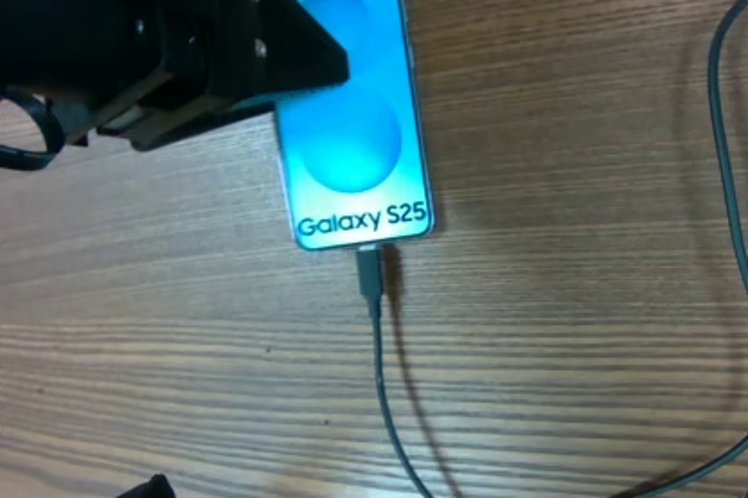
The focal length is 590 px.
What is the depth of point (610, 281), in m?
0.267
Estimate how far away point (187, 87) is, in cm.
19.5
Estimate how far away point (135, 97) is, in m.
0.190
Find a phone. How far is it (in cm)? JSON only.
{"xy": [360, 202], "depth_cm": 29.0}
